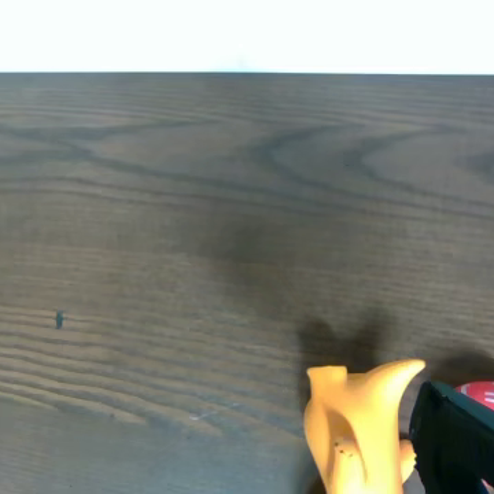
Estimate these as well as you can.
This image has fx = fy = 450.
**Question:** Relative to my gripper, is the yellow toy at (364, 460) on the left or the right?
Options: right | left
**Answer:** right

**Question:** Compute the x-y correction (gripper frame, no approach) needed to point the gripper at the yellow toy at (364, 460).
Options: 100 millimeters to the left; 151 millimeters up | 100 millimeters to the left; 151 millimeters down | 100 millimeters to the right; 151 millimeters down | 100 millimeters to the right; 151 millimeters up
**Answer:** 100 millimeters to the right; 151 millimeters down

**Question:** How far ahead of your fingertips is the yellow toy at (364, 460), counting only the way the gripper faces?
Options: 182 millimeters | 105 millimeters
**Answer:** 105 millimeters

